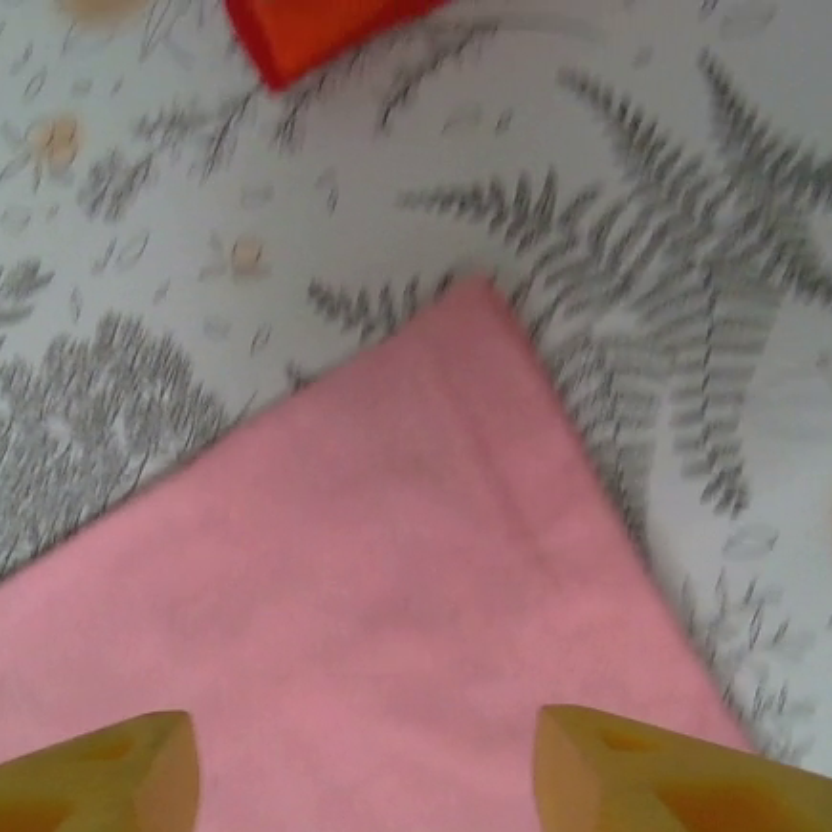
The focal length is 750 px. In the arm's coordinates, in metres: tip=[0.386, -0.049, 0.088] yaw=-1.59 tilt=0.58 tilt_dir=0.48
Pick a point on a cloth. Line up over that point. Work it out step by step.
Cloth: pixel (396, 565)
Going straight down, the gripper lands at: (464, 641)
Error right in the image ~ -0.014 m
Error up in the image ~ 0.017 m
Image right, in the arm's axes = (cos(yaw), sin(yaw)) = (cos(-1.59), sin(-1.59)) = (-0.019, -1.000)
Image up, in the arm's axes = (-sin(yaw), cos(yaw)) = (1.000, -0.019)
Move = error right * image right + error up * image up = -0.014 * (-0.019, -1.000) + 0.017 * (1.000, -0.019) = (0.017, 0.014) m
Target = tip + move = (0.386, -0.049) + (0.017, 0.014) = (0.403, -0.035) m
Distance to move = sqrt(0.017**2 + 0.014**2) = 0.022 m
Lined up already (within 0.02 m)? 0.022 >= 0.02, so no
